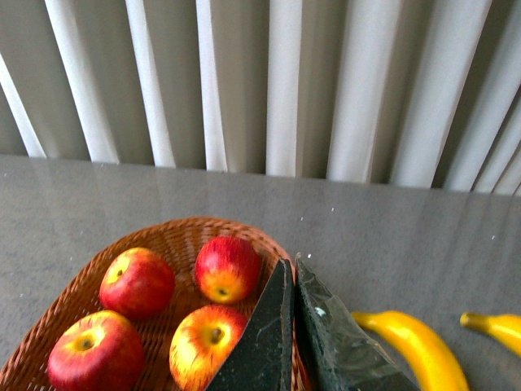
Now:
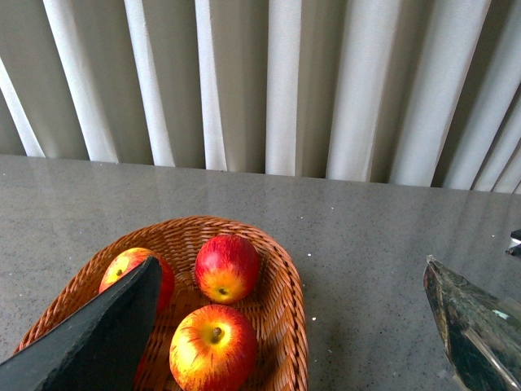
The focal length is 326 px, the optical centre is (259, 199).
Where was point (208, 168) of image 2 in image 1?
[209, 168]
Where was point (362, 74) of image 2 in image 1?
[363, 76]
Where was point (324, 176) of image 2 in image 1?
[324, 177]
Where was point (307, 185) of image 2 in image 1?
[307, 186]
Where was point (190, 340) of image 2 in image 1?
[189, 341]
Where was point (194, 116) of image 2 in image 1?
[194, 117]
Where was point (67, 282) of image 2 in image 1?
[67, 282]
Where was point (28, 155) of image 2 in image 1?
[30, 155]
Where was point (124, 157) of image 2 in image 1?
[125, 158]
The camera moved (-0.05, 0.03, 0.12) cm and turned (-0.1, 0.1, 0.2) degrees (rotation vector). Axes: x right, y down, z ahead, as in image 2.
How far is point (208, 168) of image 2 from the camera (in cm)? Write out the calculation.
In image 1: (209, 168)
Lens distortion: small
Without the rotation = (209, 168) rotated by (0.1, -0.1, -0.2) degrees = (208, 168)
Parallax in x = 208 − 208 = 0 px, too small to triangulate
Depth by eye ≈ 70.4 cm
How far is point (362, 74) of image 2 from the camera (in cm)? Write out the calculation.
In image 1: (363, 76)
Lens distortion: small
Without the rotation = (363, 76) rotated by (0.1, -0.1, -0.2) degrees = (362, 75)
Parallax in y = 75 − 74 = 1 px, too small to triangulate
Depth by eye ≈ 55.0 cm
